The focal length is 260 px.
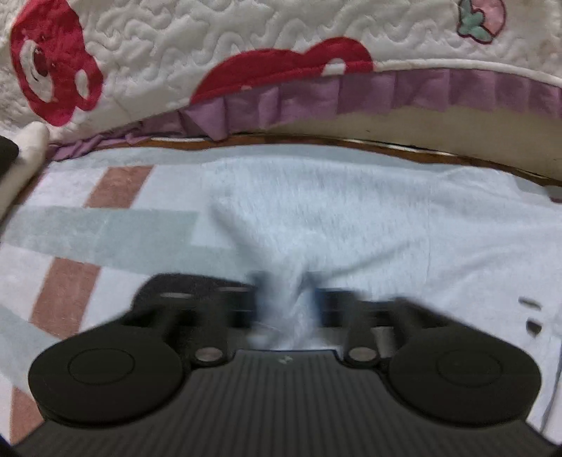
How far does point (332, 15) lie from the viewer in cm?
18.4

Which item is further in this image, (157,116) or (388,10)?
(157,116)

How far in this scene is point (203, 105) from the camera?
0.856ft

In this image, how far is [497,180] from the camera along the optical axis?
0.251 metres

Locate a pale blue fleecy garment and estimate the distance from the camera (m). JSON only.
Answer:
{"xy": [351, 225], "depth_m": 0.197}

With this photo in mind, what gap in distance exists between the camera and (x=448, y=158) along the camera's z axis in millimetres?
279

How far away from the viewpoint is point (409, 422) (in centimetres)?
3.9

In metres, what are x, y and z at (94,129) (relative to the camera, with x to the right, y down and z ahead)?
(-0.267, -0.126, 0.278)

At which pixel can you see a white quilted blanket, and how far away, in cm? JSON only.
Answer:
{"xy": [176, 63], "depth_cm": 22.4}

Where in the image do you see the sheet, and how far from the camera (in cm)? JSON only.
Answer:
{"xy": [70, 246], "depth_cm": 18.4}

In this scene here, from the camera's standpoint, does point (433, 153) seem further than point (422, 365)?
Yes

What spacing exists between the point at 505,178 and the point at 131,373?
40.2cm

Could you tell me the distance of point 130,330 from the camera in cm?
6.3

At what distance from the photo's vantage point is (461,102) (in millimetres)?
219

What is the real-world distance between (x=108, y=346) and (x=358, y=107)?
11.02 inches

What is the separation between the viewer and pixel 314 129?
279 millimetres

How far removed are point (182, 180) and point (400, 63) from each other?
24.7 centimetres

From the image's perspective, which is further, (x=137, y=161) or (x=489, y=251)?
(x=137, y=161)

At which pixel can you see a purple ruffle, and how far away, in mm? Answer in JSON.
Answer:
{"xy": [386, 95], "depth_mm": 235}

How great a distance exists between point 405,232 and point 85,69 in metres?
0.397

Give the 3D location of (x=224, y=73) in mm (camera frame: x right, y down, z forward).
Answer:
(-63, -149, 234)
